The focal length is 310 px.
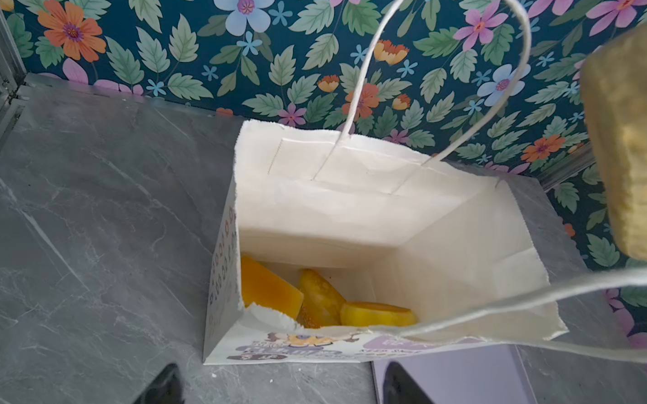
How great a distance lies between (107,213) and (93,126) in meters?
0.150

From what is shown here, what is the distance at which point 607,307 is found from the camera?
0.704 metres

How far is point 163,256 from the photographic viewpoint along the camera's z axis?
38.2 cm

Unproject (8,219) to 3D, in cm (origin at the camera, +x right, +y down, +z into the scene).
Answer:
(-38.5, 1.9, 32.6)

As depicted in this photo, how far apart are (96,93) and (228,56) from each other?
23.6 centimetres

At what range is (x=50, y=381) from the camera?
0.277 metres

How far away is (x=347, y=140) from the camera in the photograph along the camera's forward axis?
0.223 metres

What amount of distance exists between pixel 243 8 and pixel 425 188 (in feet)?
1.208

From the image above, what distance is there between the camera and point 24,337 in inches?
11.15

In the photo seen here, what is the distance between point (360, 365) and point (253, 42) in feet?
1.580

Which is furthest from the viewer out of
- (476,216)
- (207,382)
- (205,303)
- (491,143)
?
(491,143)

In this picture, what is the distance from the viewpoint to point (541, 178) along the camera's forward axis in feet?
2.936

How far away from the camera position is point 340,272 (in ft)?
1.431

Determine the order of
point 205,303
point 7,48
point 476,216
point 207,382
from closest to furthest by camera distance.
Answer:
point 476,216, point 207,382, point 205,303, point 7,48

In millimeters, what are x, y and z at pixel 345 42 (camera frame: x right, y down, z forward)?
(33, -244, 511)

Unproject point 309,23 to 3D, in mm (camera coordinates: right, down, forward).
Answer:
(-24, -258, 477)

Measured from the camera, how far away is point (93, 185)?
0.390 m

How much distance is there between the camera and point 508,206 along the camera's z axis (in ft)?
0.834

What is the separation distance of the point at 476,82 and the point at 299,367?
1.865ft

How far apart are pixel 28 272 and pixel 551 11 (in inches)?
31.87

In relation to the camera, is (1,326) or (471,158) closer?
(1,326)

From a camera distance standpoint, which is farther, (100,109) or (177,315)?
(100,109)

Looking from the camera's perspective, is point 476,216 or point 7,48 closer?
point 476,216
